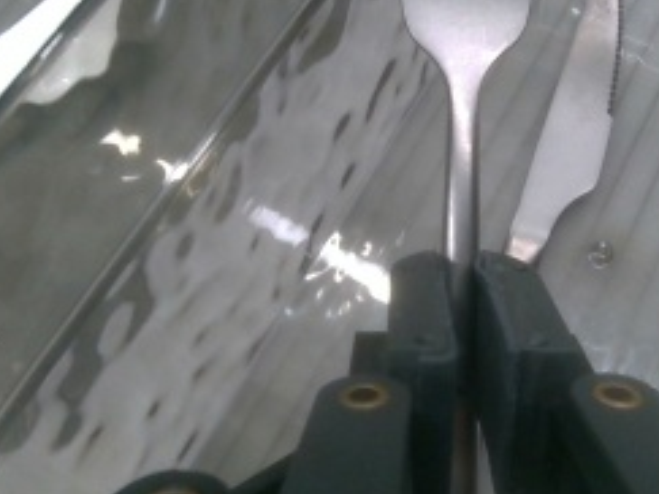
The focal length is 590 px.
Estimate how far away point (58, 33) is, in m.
0.12
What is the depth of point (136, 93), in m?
0.15
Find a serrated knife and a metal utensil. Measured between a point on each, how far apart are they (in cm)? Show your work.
Serrated knife: at (578, 99), depth ≈ 19.2 cm
Metal utensil: at (465, 17), depth ≈ 9.2 cm
Gap across the image ≈ 4.9 cm
Depth gap = 19.2 − 9.2 = 10.0 cm
Total distance = √(gap across the image² + depth gap²) = √(4.9² + 10.0²) = 11.1 cm
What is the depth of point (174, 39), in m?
0.15
